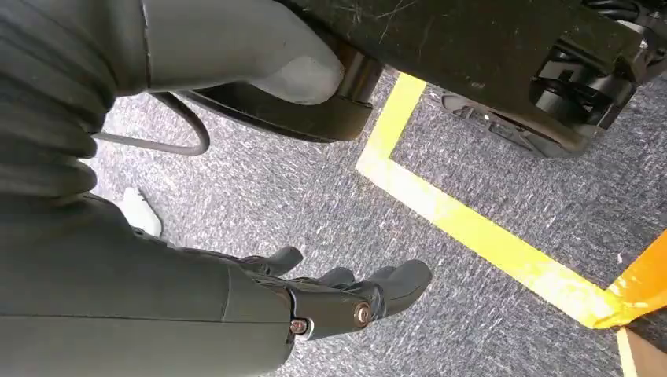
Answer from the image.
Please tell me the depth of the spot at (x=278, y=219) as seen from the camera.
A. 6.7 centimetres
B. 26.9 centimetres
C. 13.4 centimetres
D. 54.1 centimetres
D. 54.1 centimetres
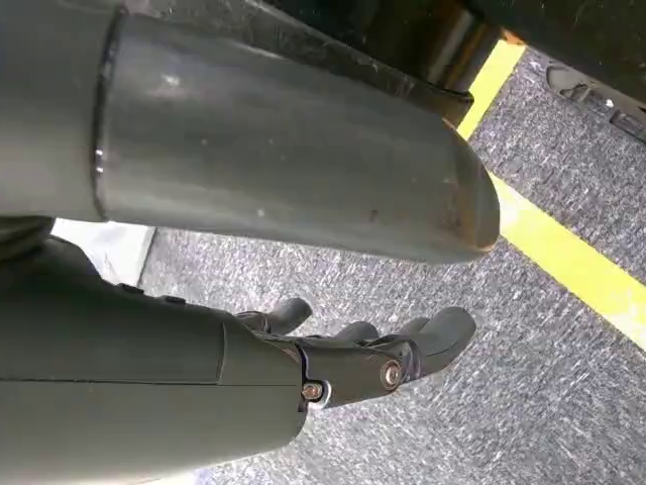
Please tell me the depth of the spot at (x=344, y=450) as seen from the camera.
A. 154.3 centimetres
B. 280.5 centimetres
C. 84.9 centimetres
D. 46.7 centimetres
C. 84.9 centimetres
